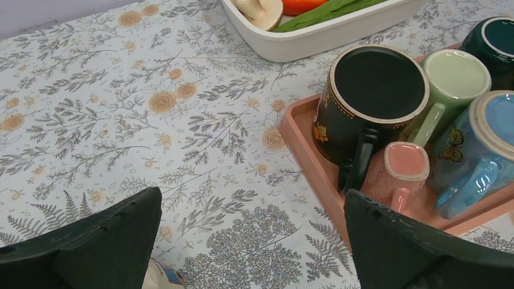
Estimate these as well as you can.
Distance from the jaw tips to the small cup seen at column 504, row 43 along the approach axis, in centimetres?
26.3
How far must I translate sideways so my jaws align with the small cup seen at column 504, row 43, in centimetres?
right 30.3
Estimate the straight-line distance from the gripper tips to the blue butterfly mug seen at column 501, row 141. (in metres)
0.265
